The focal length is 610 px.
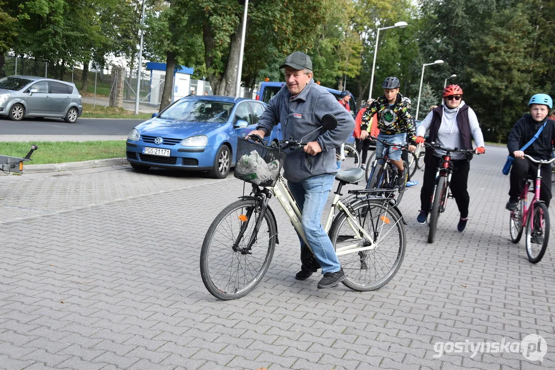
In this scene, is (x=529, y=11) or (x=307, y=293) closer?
(x=307, y=293)

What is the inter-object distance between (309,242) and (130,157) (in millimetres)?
7659

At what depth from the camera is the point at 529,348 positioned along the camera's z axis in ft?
14.1

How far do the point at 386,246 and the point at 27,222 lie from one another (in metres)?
4.05

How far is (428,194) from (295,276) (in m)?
3.34

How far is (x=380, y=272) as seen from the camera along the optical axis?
549cm

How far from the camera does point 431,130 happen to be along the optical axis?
319 inches

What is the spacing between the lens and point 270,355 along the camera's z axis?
12.5ft

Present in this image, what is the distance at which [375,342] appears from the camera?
4199 mm

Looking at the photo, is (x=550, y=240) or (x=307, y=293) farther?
(x=550, y=240)

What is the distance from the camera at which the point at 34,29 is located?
102 ft

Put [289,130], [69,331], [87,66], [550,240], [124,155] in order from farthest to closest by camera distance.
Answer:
[87,66] → [124,155] → [550,240] → [289,130] → [69,331]

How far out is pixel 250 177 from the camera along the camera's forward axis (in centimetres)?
450

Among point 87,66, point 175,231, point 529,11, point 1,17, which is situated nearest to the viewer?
point 175,231

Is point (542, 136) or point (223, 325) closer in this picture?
point (223, 325)

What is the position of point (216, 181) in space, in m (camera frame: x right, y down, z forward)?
(-1.20, -0.07, 11.99)

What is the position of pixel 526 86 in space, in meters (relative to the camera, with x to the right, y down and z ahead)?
(21.58, -8.57, 52.91)

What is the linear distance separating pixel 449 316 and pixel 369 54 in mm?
63449

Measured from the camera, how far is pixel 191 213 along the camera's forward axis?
8328mm

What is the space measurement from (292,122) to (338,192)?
0.70 metres

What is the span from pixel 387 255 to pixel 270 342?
181cm

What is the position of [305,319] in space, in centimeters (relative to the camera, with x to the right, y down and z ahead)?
(21, 100, 454)

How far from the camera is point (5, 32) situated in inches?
1079
